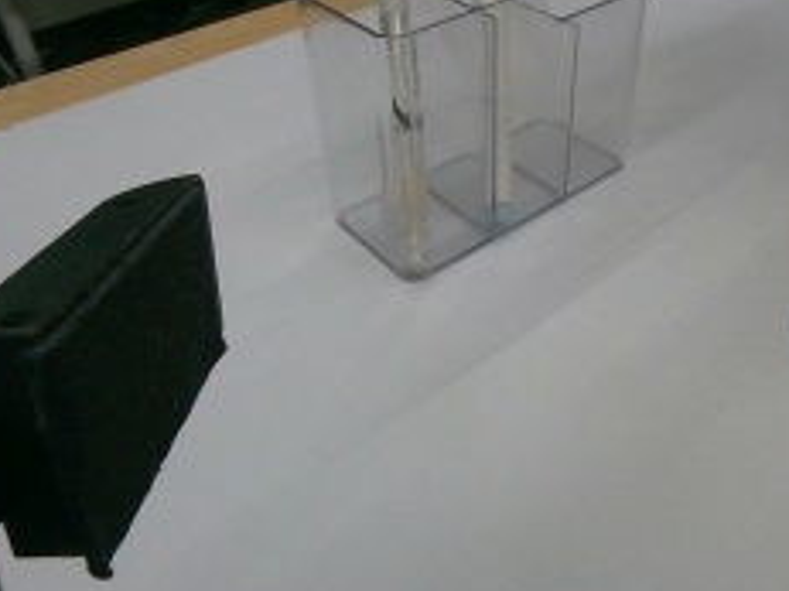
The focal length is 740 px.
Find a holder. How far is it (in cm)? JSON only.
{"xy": [510, 73], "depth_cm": 26.5}
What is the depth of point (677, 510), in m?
0.212
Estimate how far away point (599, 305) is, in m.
0.279
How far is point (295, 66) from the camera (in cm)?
45.0
